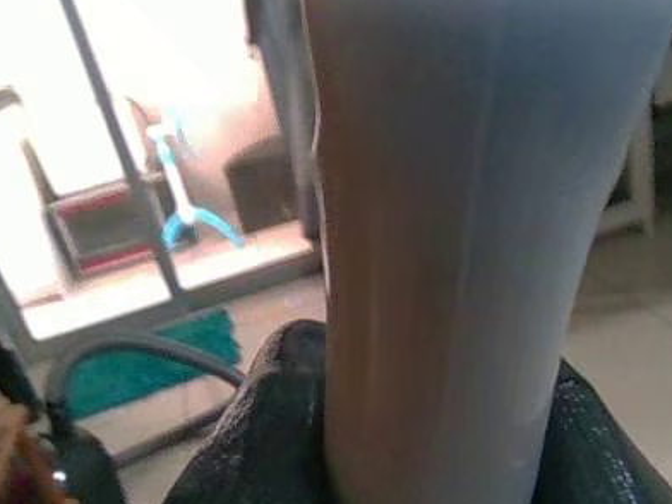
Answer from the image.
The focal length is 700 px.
is the camera less than 130 millimetres away from the surface at (271, 357)
True or false?
Answer: true
Tell me the distance from the viewpoint to the surface at (367, 390). Use millimetres. Leave out the unit.
Answer: 60
Tell me the distance from the viewpoint to the surface at (278, 362). Use millimetres. Leave out the unit.
Answer: 73
What's the distance from my viewpoint to the surface at (549, 331), in millimetres? Leave out the unit.
Answer: 57
What's the distance from my viewpoint to the surface at (604, 408), in millimetres? Leave out the unit.
Answer: 68
